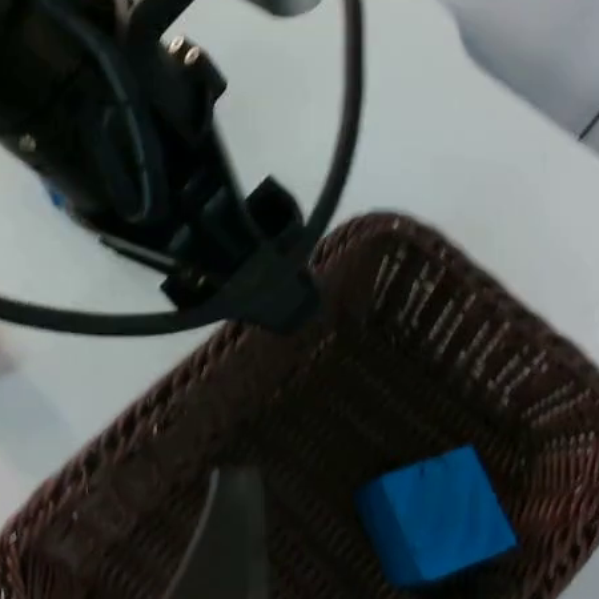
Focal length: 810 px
Prompt: Depth reading at the small blue cube at <434, 519> in millimeters? Roughly is fine.
Response: Roughly 375mm

Prompt: width of the small blue cube at <434, 519> in millimeters? Roughly is fine.
Response: Roughly 64mm

